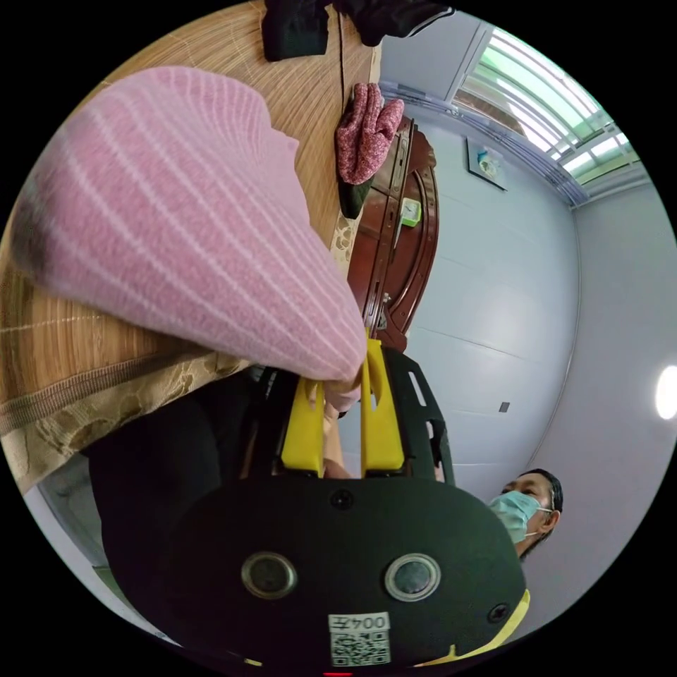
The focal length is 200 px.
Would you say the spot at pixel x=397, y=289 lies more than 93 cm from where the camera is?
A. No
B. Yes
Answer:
B
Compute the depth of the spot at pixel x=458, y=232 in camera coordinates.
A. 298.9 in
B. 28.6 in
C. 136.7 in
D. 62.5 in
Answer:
D
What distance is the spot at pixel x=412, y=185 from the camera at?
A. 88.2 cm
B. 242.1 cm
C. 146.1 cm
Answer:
C
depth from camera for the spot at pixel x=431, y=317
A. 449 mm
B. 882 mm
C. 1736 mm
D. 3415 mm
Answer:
C
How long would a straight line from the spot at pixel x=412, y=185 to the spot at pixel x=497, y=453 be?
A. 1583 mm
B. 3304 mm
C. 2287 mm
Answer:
B
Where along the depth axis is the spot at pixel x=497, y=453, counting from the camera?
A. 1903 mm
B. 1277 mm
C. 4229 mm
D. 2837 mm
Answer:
A
